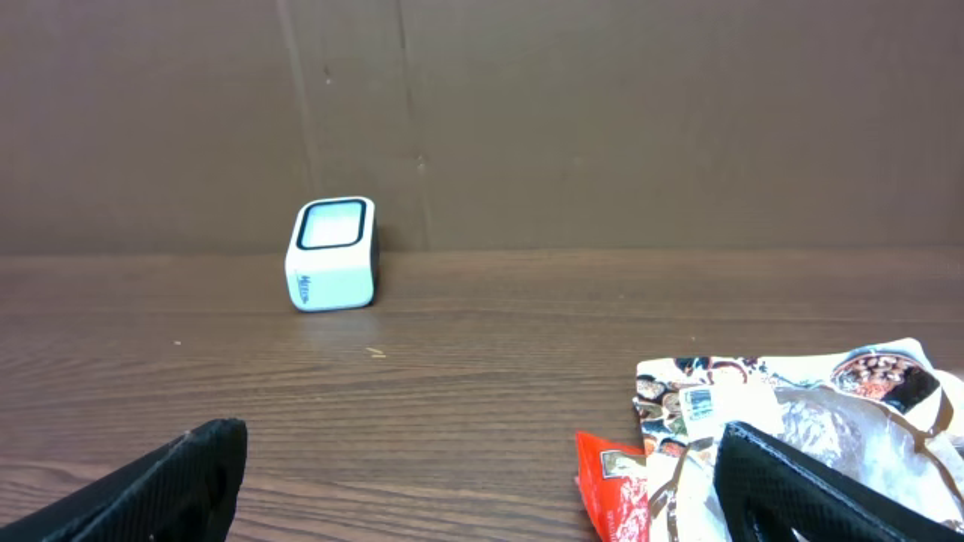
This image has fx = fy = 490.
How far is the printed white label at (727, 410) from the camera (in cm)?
25.5
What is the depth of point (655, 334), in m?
0.443
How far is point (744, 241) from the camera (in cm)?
59.4
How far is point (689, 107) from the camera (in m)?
0.540
